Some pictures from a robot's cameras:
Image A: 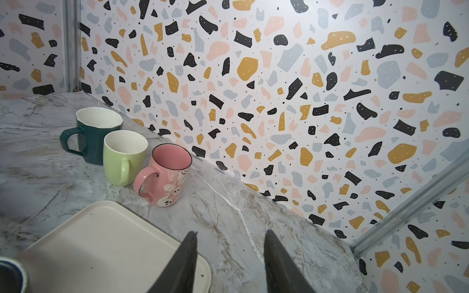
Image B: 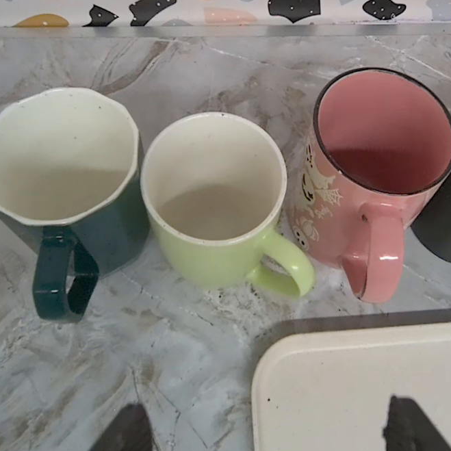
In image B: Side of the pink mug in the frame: right.
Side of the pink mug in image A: left.
